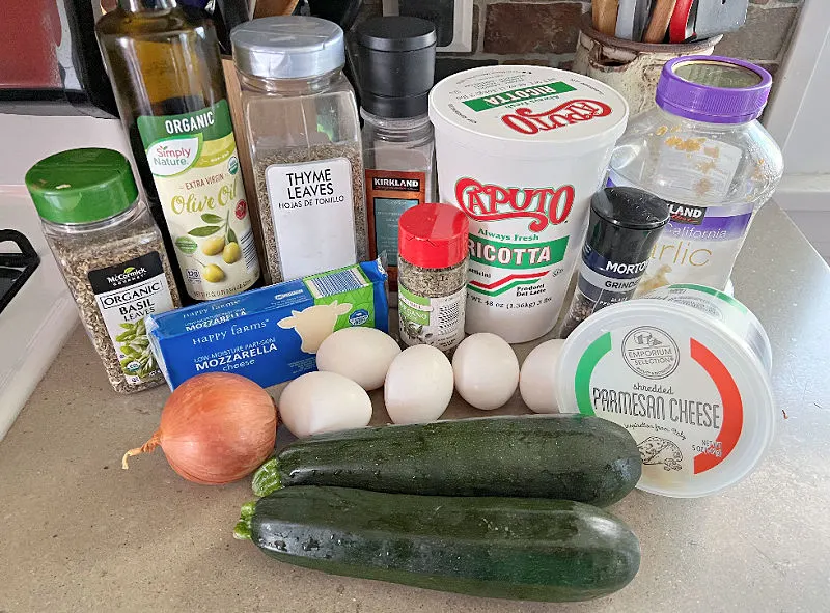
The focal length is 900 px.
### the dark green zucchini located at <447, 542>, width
approximately 5.0 centimeters

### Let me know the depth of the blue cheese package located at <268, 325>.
approximately 61.0 centimeters

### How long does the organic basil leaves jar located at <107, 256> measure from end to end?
approximately 15.8 centimeters

